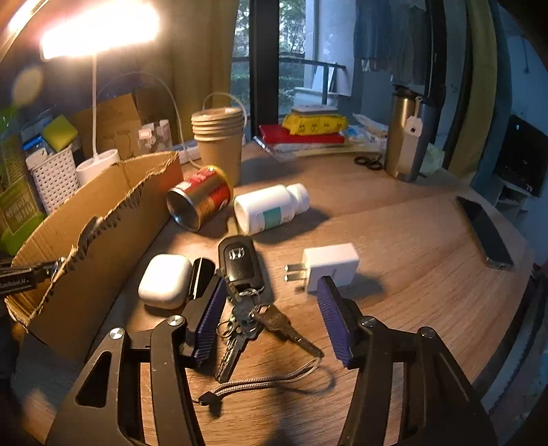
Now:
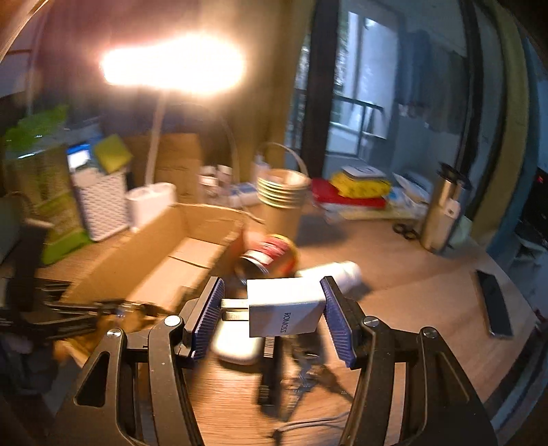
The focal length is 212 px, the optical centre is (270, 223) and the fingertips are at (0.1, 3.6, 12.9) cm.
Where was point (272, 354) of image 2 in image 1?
[196, 291]
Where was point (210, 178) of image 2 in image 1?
[147, 131]
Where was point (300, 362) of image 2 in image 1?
[234, 298]
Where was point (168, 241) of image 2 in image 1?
[110, 199]
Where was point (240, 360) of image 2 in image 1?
[162, 302]
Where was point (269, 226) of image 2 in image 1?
[205, 162]
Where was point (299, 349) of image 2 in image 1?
[232, 282]
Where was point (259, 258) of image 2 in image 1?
[182, 187]
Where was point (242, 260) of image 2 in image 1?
[170, 194]
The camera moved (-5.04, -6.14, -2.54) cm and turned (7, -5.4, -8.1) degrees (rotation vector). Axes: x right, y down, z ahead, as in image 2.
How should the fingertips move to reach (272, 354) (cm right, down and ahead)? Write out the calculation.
Match in image 1: (196, 291)
Lens distortion: too large to triangulate
Depth ≈ 17.2 cm
Right of the camera ≈ 0.1 cm
Down from the camera ≈ 12.3 cm
Offset = (right, down, depth) − fingertips = (0.1, 12.3, 17.2) − (0.1, 3.6, 12.9) = (0.0, 8.7, 4.3) cm
Is that point where the fingertips would close? no
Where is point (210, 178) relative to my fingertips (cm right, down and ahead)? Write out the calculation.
Match in image 1: (147, 131)
Lens distortion: too large to triangulate
Depth ≈ 31.9 cm
Right of the camera ≈ -9.6 cm
Down from the camera ≈ -7.2 cm
Offset = (right, down, depth) − fingertips = (-9.6, -7.2, 31.9) − (0.1, 3.6, 12.9) = (-9.7, -10.8, 19.0) cm
Is that point where the fingertips would close? no
